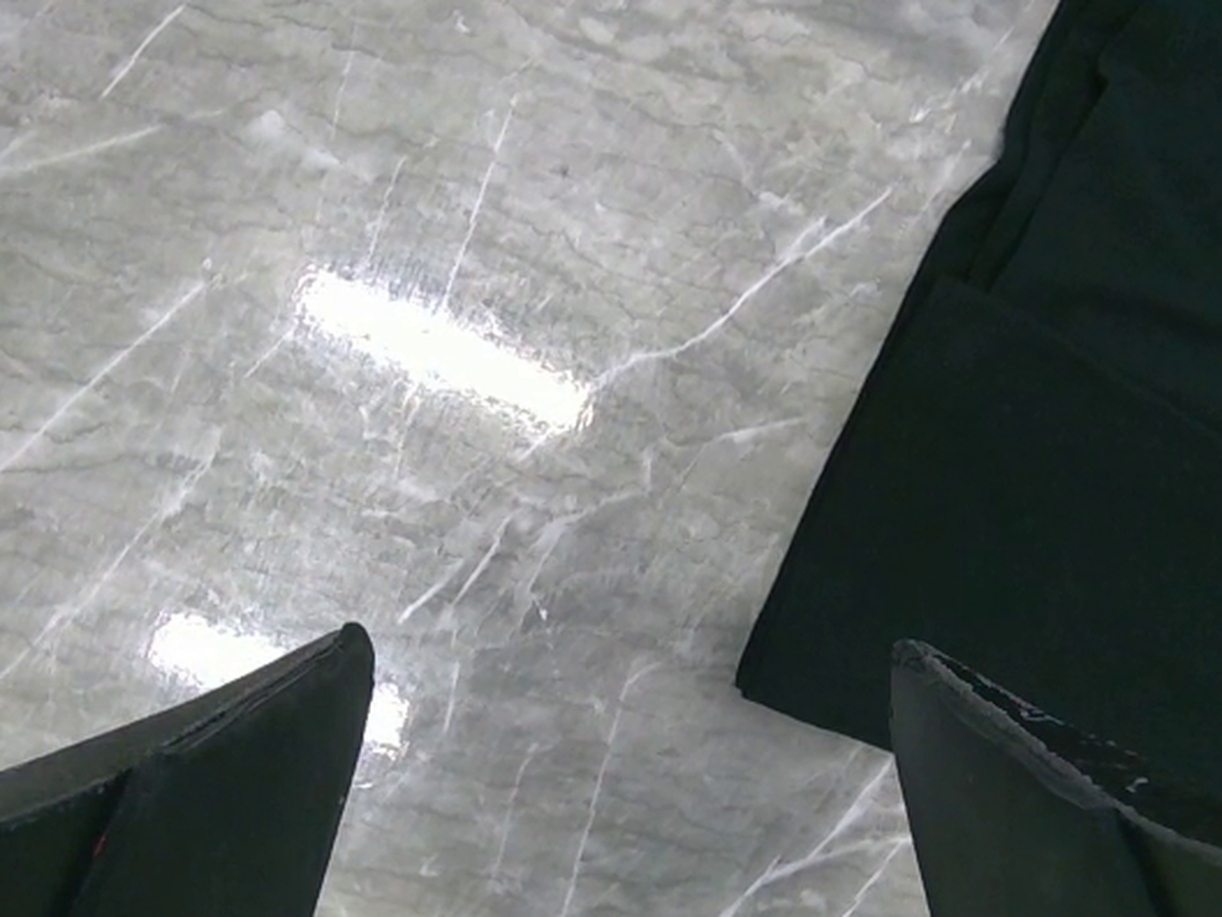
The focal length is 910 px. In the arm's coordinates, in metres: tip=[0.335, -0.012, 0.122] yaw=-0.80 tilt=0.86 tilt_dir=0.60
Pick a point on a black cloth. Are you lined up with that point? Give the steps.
Black cloth: at (1116, 473)
Spot straight below the gripper: (571, 597)
Gap right in the image ≈ 0.167 m
Gap up in the image ≈ 0.039 m
Image right, in the arm's axes = (cos(yaw), sin(yaw)) = (cos(-0.80), sin(-0.80)) = (0.697, -0.717)
Image up, in the arm's axes = (-sin(yaw), cos(yaw)) = (0.717, 0.697)
Move = gap right × image right + gap up × image up = 0.167 × (0.697, -0.717) + 0.039 × (0.717, 0.697) = (0.144, -0.093) m
New position = tip + move = (0.335, -0.012) + (0.144, -0.093) = (0.479, -0.105) m
Distance to move = √(0.144² + (-0.093)²) = 0.171 m
Lined up (within 0.02 m)? 0.171 ≥ 0.02, so no
